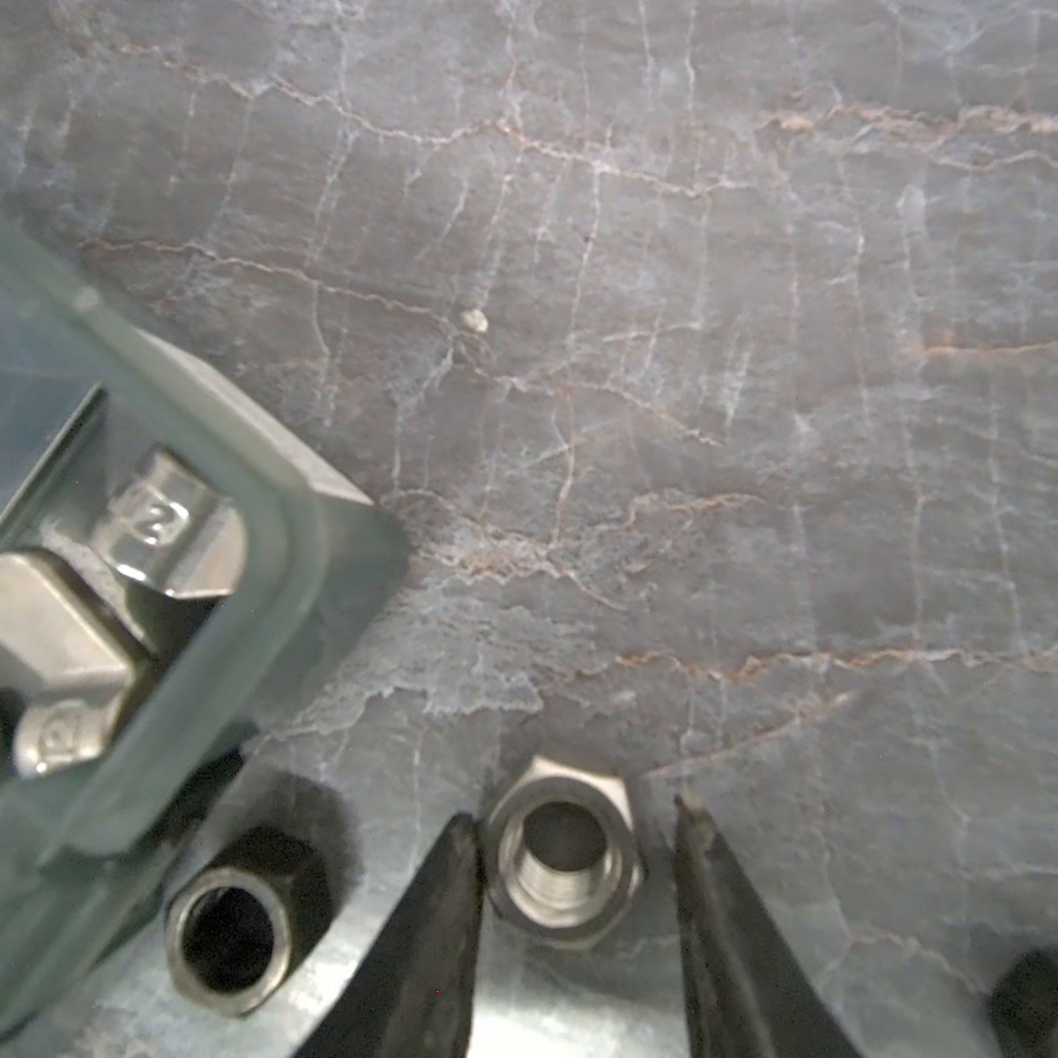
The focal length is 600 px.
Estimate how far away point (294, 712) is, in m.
0.103
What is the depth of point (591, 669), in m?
0.101
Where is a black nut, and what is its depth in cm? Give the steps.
Position in the image: (250, 912)
Edges: (198, 873), (294, 968)
Span in the image = sqrt((294 - 198)**2 + (968 - 873)**2) = 135 px
Real span ~ 2.0 cm
Depth = focal length * real span / span in the image = 600 * 2.0 / 135 = 8.9 cm
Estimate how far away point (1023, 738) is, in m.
0.096
